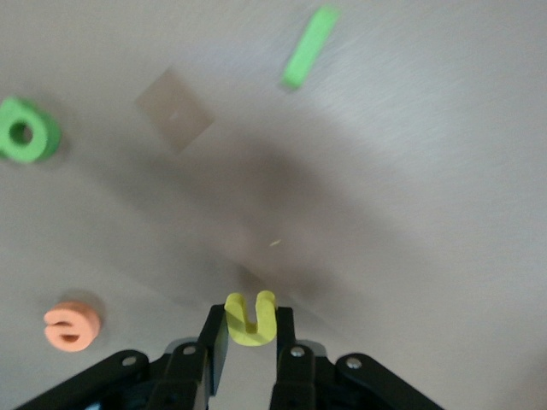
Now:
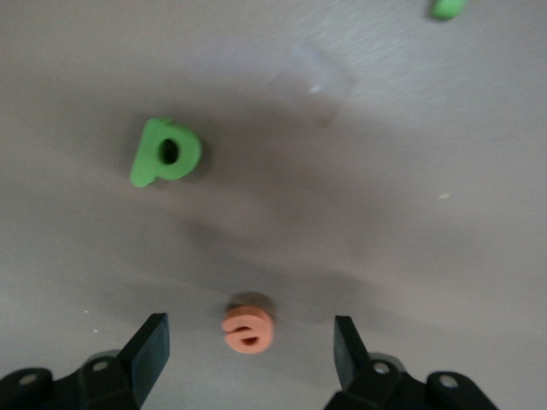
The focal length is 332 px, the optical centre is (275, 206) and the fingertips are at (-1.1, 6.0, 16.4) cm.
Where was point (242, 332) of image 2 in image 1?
[63, 327]
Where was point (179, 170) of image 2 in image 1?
[27, 154]
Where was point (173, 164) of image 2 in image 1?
[22, 146]
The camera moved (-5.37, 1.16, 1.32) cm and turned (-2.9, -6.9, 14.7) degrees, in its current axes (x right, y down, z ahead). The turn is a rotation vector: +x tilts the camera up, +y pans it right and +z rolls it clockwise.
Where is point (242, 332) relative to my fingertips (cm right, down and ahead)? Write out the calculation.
Same point in image 1: (63, 327)
Lens distortion: small
With the camera's turn undone = (63, 327) rotated by (2.9, 6.9, -14.7) degrees = (150, 343)
Disparity in x = 150 − 242 = -92 px
Pixels from centre = 150 − 275 = -125 px
Depth = (focal length × move right − pixels from centre × move ahead) ÷ disparity = (332 × (-5.37) − (-125) × 1.32) ÷ (-92) = (-1782.84 − (-165)) ÷ (-92) = -1617.84 ÷ (-92) = 17.6 cm
Right of the camera = (x − centre x) × depth ÷ focal length = (242 − 275) × 17.6 ÷ 332 = -1.7 cm
Down from the camera = (y − centre y) × depth ÷ focal length = (332 − 206) × 17.6 ÷ 332 = 6.7 cm
Offset = (right, down, depth) − fingertips = (-1.7, 6.7, 17.6) − (-1.1, 6.0, 16.4) = (-0.6, 0.7, 1.2) cm
Is that point where the fingertips would close? maybe
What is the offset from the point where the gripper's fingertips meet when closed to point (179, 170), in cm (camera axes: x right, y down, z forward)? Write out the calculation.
Same point in image 1: (27, 154)
Lens distortion: small
With the camera's turn undone = (27, 154) rotated by (2.9, 6.9, -14.7) degrees = (77, 197)
Disparity in x = 77 − 179 = -102 px
Pixels from centre = 77 − 275 = -198 px
Depth = (focal length × move right − pixels from centre × move ahead) ÷ disparity = (332 × (-5.37) − (-198) × 1.32) ÷ (-102) = (-1782.84 − (-261.36)) ÷ (-102) = -1521.48 ÷ (-102) = 14.9 cm
Right of the camera = (x − centre x) × depth ÷ focal length = (179 − 275) × 14.9 ÷ 332 = -4.3 cm
Down from the camera = (y − centre y) × depth ÷ focal length = (170 − 206) × 14.9 ÷ 332 = -1.6 cm
Offset = (right, down, depth) − fingertips = (-4.3, -1.6, 14.9) − (-1.1, 6.0, 16.4) = (-3.2, -7.6, -1.5) cm
Is that point where the fingertips would close? no
